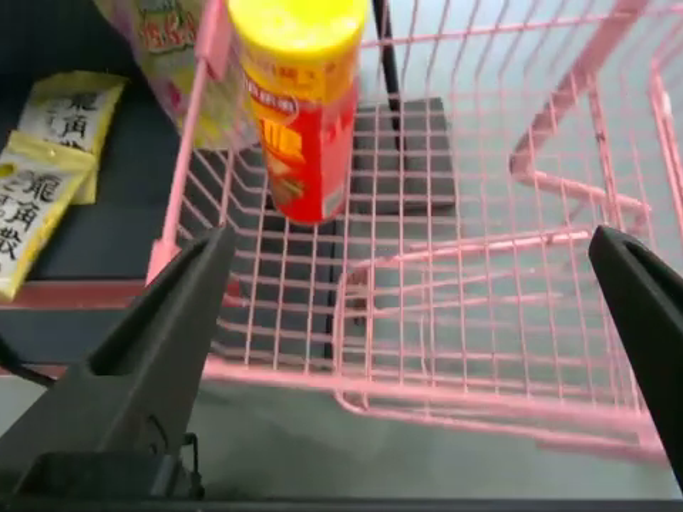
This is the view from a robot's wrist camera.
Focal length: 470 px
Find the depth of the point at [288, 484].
Somewhere near 0.906 m.
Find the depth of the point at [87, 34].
Somewhere near 0.589 m.
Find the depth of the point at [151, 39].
Somewhere near 0.488 m.
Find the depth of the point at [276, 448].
Somewhere near 0.931 m.
